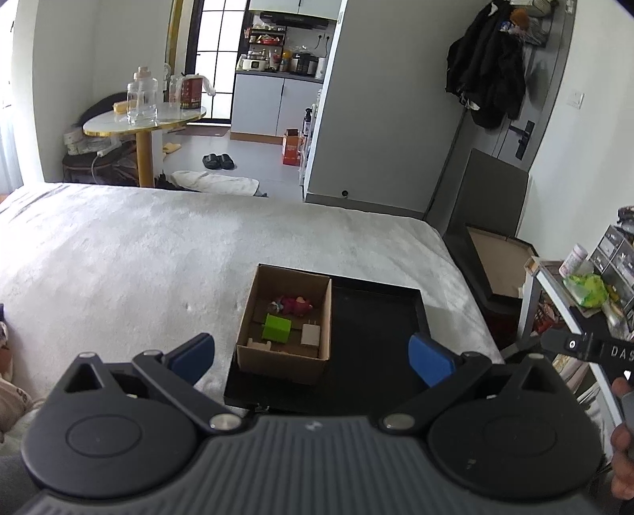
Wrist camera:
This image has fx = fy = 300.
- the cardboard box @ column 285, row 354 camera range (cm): 45.4
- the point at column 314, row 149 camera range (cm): 190.0
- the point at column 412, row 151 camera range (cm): 190.9
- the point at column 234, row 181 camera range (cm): 212.2
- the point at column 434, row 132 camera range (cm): 180.7
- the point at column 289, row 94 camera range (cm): 271.8
